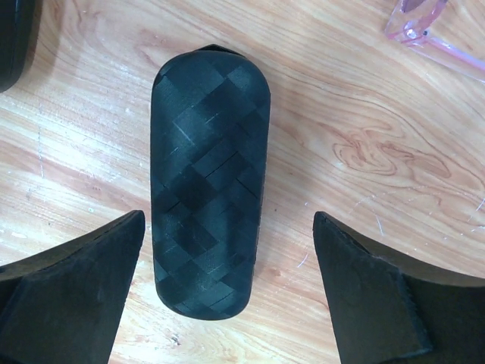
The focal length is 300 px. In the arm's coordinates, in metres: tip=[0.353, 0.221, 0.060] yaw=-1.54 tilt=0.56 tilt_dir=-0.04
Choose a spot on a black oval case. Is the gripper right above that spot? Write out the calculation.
Black oval case: pixel (211, 98)
Spot straight below the gripper: (227, 214)
Error right in the picture ≈ -0.007 m
Error up in the picture ≈ 0.058 m
Picture right, in the arm's axes = (cos(yaw), sin(yaw)) = (cos(-1.54), sin(-1.54)) = (0.031, -1.000)
Picture up, in the arm's axes = (-sin(yaw), cos(yaw)) = (1.000, 0.031)
Move = error right · picture right + error up · picture up = -0.007 · (0.031, -1.000) + 0.058 · (1.000, 0.031) = (0.058, 0.009) m
Target = tip + move = (0.353, 0.221) + (0.058, 0.009) = (0.411, 0.230) m
Length of the move = √(0.058² + 0.009²) = 0.059 m
Lined up (within 0.02 m)? 0.059 ≥ 0.02, so no
